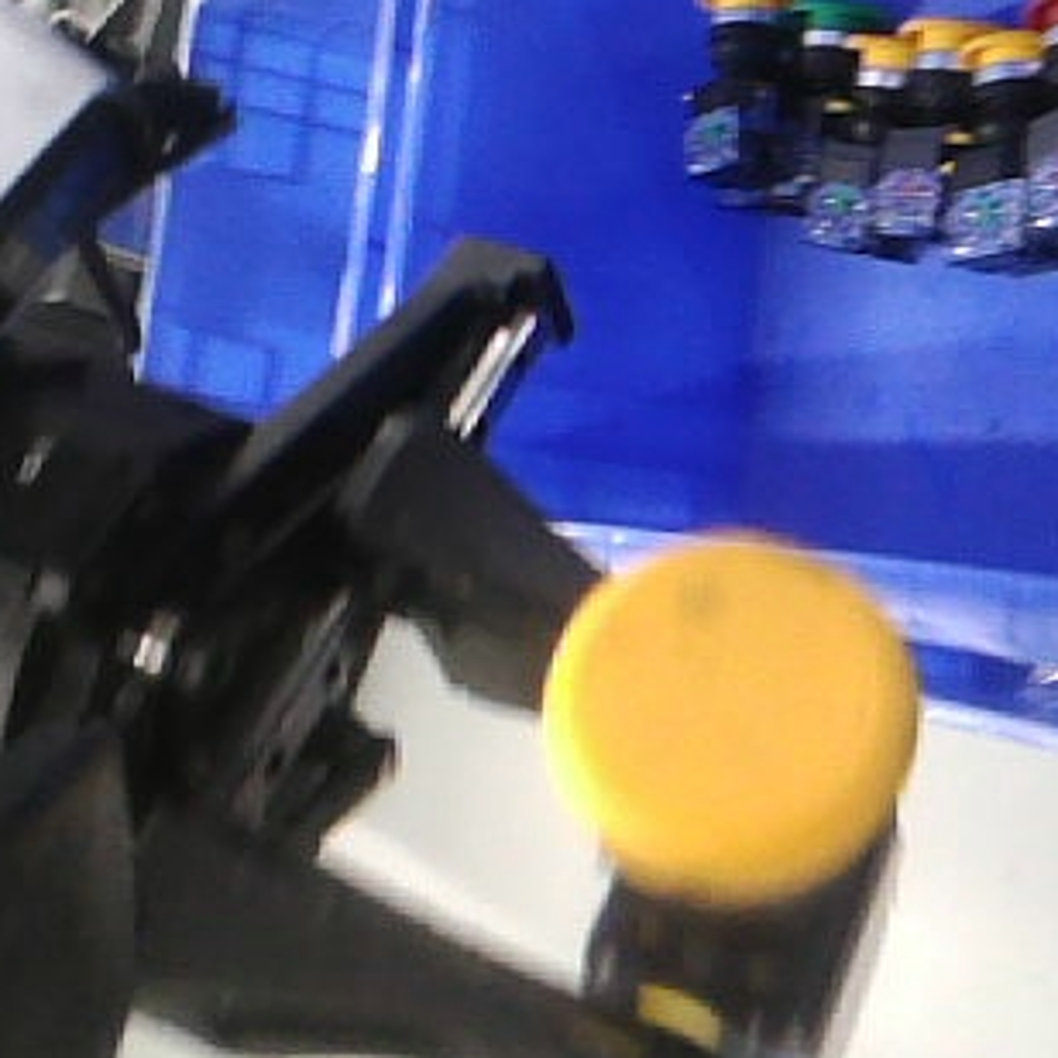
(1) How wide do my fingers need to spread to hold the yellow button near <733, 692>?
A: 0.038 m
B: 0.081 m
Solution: A
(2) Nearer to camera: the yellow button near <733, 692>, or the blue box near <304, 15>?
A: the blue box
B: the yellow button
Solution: B
